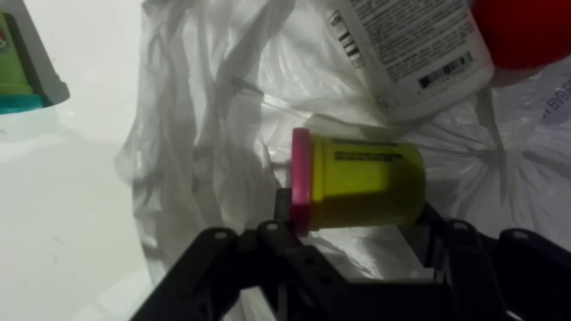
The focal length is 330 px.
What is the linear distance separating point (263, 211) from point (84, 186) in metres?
0.123

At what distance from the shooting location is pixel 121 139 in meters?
0.199

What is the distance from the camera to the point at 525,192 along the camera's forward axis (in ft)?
0.556

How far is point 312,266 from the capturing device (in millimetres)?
93

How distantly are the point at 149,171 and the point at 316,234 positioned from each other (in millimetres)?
105

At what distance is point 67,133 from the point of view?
0.203 m

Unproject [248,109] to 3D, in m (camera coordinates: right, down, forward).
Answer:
(-0.020, -0.028, 0.172)

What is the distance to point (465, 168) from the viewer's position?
0.556 ft

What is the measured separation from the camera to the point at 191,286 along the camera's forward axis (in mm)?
91

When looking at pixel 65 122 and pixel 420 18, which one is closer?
pixel 420 18

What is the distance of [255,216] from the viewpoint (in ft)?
0.620

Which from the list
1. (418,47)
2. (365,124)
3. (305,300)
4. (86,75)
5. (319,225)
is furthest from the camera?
(86,75)

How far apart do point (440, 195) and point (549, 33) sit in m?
0.090

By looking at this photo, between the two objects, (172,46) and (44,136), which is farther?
(44,136)

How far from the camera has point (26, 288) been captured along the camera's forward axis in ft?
0.851

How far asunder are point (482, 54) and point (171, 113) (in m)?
0.145

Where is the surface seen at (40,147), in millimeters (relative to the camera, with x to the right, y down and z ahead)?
(-158, -10, 210)

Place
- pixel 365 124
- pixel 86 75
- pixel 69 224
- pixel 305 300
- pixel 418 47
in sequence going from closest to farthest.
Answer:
1. pixel 305 300
2. pixel 418 47
3. pixel 365 124
4. pixel 86 75
5. pixel 69 224

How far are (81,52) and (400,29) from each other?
0.172 m

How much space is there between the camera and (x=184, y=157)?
0.182m

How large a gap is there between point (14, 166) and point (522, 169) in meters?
0.306

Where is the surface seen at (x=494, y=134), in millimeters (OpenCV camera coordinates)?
(99, -13, 157)

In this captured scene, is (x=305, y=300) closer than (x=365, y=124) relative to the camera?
Yes
